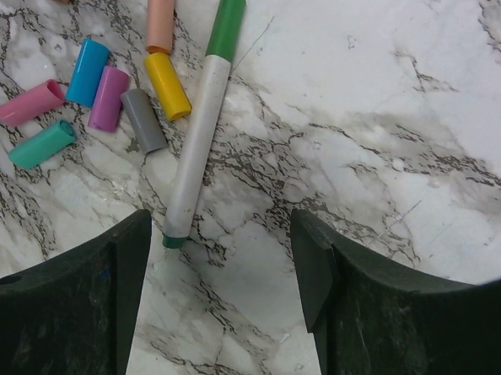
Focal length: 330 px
what sideways move puts the gripper in line with the marker pen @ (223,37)?
right: 0.2 cm
I need the distance between the fingertips and the yellow block.
6.1 cm
How far ahead along the tool axis is the marker pen from the TCP?
6.1 cm
